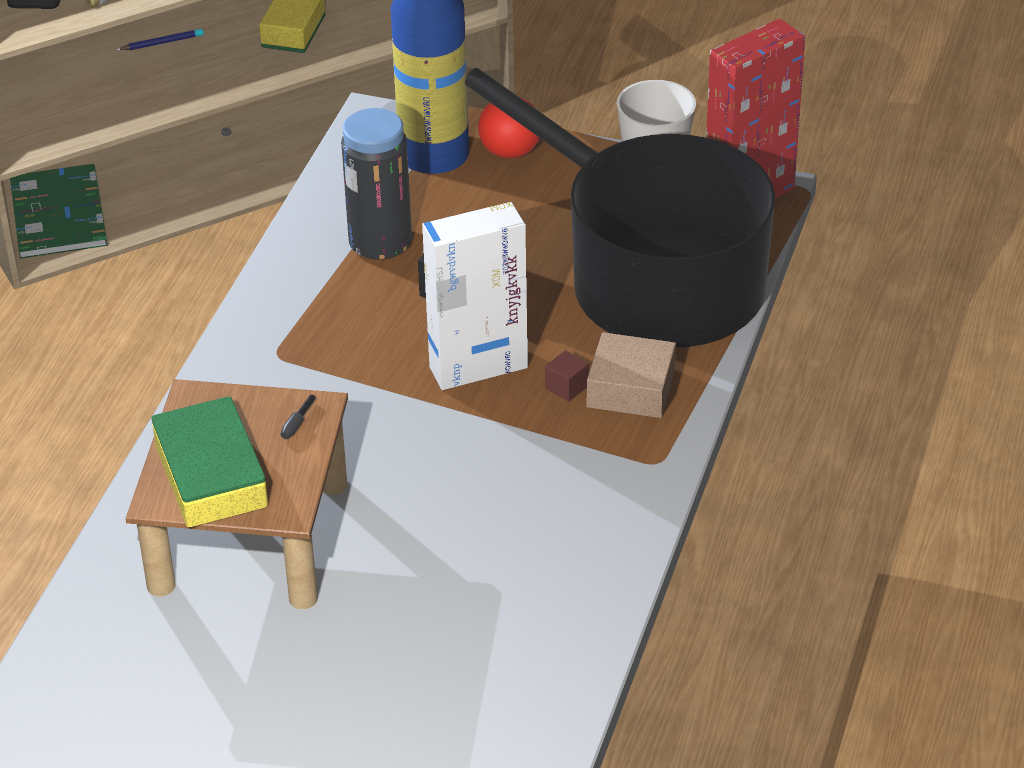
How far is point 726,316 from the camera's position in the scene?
8.339ft

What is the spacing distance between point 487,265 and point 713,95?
34.6 cm

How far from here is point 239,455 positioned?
2245 millimetres

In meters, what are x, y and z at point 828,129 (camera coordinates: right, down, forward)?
(0.470, -0.378, 3.847)

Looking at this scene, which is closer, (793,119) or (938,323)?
(793,119)

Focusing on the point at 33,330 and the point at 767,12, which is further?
the point at 767,12

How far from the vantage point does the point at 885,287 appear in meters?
3.58

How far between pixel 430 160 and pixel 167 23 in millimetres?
1102

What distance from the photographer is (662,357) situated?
97.87 inches

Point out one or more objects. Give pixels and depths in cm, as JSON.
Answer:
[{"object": "jar", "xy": [376, 183], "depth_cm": 258.6}, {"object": "box", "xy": [631, 375], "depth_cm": 246.8}]

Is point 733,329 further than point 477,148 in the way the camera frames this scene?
No

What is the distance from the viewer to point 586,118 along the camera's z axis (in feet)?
12.72

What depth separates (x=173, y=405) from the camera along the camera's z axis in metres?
2.35

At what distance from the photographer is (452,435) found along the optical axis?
2.46m

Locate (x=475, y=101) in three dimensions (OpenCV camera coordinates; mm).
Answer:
(-55, -425, 3899)

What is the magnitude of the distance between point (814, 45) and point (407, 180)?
1540 millimetres

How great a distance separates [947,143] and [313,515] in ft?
6.01

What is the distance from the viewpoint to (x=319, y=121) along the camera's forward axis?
12.691ft
